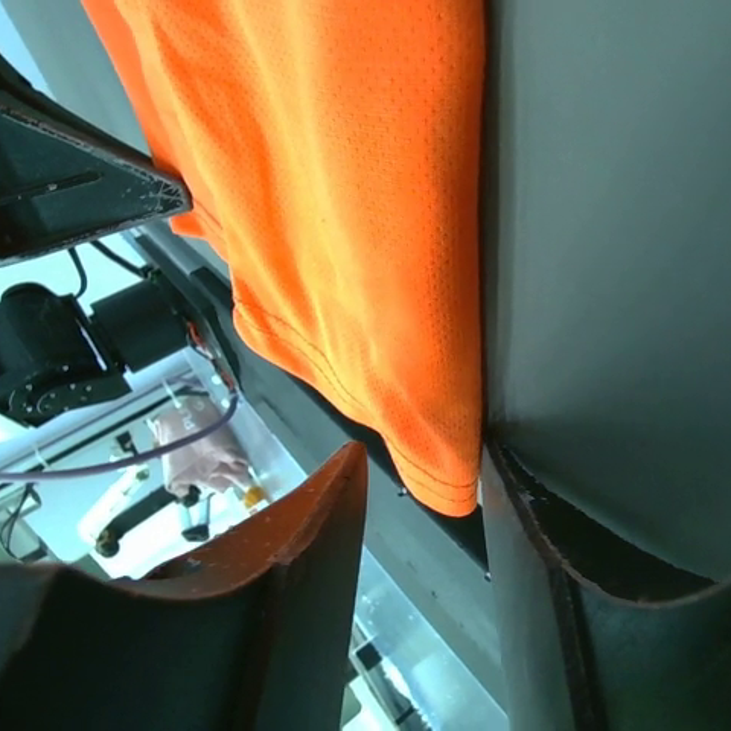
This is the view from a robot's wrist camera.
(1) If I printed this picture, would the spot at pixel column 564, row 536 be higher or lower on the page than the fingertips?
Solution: lower
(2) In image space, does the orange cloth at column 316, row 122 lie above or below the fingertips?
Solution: above
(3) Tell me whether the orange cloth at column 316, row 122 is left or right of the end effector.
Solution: left
